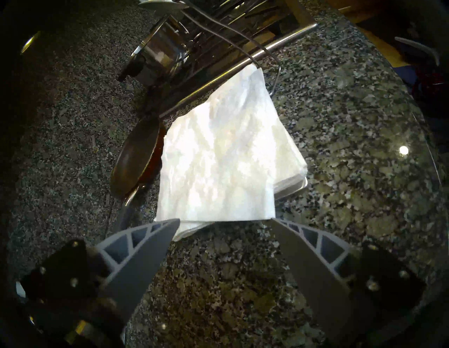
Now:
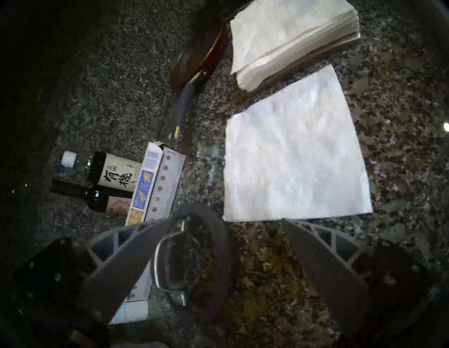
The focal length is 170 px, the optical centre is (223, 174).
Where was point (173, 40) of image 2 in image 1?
[116, 129]
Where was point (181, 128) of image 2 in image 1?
hidden
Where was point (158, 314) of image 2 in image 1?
out of view
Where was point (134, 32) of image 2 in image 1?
[70, 126]
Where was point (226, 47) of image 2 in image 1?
hidden
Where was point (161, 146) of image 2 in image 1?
hidden
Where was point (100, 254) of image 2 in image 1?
on the gripper
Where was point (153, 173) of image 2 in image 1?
hidden
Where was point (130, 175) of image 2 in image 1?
hidden
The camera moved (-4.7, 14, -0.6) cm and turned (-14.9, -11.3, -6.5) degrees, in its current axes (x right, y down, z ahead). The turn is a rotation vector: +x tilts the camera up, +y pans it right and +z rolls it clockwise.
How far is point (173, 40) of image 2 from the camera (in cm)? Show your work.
In image 1: (116, 129)
Lens distortion: too large to triangulate
Estimated depth ~ 49.9 cm
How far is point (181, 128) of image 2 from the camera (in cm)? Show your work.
In image 1: hidden, so can't triangulate
Estimated depth ~ 26.6 cm
